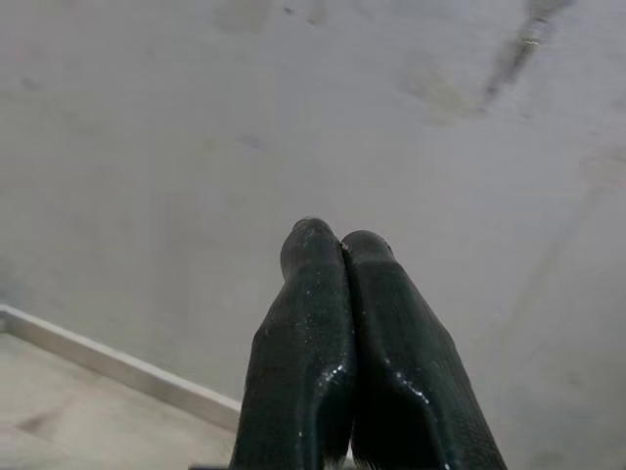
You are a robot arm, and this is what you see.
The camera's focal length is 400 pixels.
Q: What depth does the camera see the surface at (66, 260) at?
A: Estimated at 83.8 cm.
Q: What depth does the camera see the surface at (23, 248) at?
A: Estimated at 85.5 cm.
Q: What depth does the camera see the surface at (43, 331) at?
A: Estimated at 94.4 cm.
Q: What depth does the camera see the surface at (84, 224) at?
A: Estimated at 79.9 cm.
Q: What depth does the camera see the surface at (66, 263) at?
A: Estimated at 84.0 cm.
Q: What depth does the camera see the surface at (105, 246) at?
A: Estimated at 80.1 cm.
